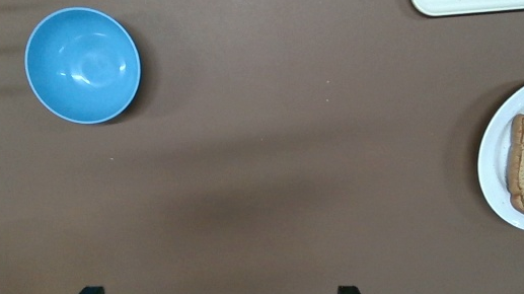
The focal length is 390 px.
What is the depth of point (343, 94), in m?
0.523
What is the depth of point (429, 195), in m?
0.554
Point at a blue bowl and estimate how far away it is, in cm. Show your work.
Location: (83, 63)
Edge pixels: (83, 7), (83, 123)
Size in the image = 123 − 7 = 116 px
Real size ≈ 13.8 cm
Depth = focal length × real size ÷ size in the image = 390 × 13.8 ÷ 116 = 46.4 cm
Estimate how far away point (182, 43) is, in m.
0.506
